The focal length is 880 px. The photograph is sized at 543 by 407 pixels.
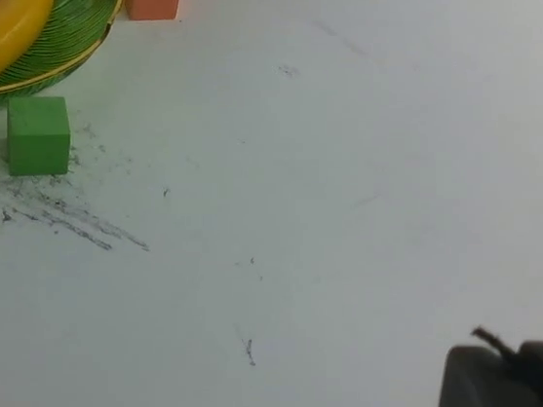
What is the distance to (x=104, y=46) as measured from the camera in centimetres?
62.8

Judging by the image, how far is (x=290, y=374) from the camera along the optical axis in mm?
480

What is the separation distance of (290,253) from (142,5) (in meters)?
0.235

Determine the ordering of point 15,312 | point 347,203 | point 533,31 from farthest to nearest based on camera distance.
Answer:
point 533,31 > point 347,203 > point 15,312

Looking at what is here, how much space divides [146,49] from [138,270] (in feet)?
0.668

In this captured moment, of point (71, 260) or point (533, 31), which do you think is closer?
point (71, 260)

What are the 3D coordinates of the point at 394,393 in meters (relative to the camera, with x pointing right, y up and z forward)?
(0.065, -0.102, 0.487)

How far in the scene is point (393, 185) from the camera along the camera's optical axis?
1.924 feet

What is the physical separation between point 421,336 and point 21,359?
0.730 ft

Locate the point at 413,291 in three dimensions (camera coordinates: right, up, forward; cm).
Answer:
(8.2, -5.1, 53.1)

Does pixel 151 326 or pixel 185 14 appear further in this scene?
pixel 185 14

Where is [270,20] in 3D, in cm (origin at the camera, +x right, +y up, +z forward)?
(-0.1, 14.3, 69.2)

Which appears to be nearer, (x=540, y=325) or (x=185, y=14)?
(x=540, y=325)

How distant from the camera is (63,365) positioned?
443 millimetres

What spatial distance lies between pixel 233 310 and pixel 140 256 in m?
0.063

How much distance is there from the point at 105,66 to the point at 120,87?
0.023 metres

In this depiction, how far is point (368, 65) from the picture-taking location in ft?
2.202

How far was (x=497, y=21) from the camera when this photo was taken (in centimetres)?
75.0

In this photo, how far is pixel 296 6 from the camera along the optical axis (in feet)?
2.334

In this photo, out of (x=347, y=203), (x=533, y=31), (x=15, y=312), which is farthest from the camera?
(x=533, y=31)

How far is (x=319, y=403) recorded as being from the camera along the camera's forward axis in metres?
0.472

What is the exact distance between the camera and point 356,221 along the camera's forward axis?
0.562 metres

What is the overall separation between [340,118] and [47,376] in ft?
0.945
